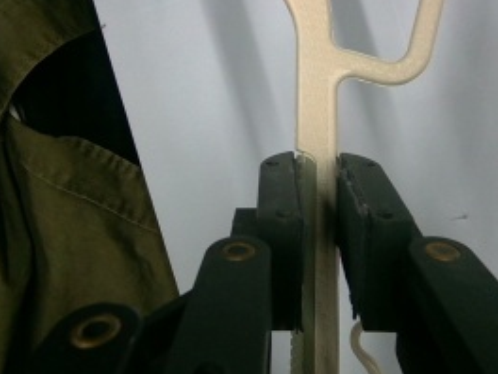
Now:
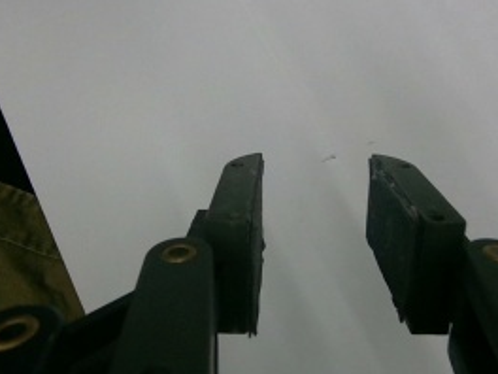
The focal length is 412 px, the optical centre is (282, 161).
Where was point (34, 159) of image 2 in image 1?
[150, 159]
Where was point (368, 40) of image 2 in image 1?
out of view
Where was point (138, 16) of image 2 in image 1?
[276, 16]
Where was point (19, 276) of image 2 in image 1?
[113, 243]
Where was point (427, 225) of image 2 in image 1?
on the gripper
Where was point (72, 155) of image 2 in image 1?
[188, 163]
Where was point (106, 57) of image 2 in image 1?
[235, 60]
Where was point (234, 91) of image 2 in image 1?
[371, 126]
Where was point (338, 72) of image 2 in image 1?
[494, 125]
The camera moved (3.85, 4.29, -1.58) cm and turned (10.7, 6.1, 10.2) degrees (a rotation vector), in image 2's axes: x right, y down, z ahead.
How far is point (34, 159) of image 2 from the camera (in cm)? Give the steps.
Same point in image 1: (150, 159)
Lens distortion: small
With the camera's turn undone = (150, 159) rotated by (-10.7, -6.1, -10.2) degrees = (105, 267)
Parallax in y = 267 - 159 = 108 px
Pixels from centre = 267 - 161 = 106 px
Depth = (focal length × move down - pixels from centre × move ahead) / parallax = (412 × 4.29 - 106 × (-1.58)) / 108 = (1767.48 - (-167.48)) / 108 = 1934.96 / 108 = 17.9 cm
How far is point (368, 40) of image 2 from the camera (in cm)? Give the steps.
Same point in image 1: out of view, so can't triangulate
Depth by eye ≈ 18.4 cm
